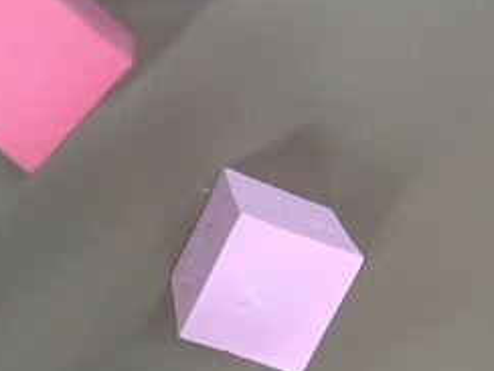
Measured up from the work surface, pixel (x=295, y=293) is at 6 cm.
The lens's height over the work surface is 36 cm.
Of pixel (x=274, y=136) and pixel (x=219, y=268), pixel (x=274, y=136) is lower.
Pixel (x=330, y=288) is 6 cm above the work surface.
